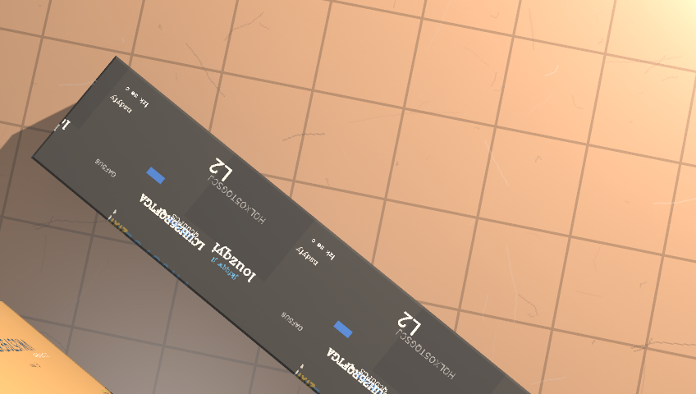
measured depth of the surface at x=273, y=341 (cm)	50.7
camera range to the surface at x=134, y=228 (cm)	51.1
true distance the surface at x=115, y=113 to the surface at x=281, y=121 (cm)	6.4
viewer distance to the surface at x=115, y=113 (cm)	51.5
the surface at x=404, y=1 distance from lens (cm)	55.3
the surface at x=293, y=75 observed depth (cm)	55.1
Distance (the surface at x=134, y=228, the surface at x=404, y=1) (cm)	12.8
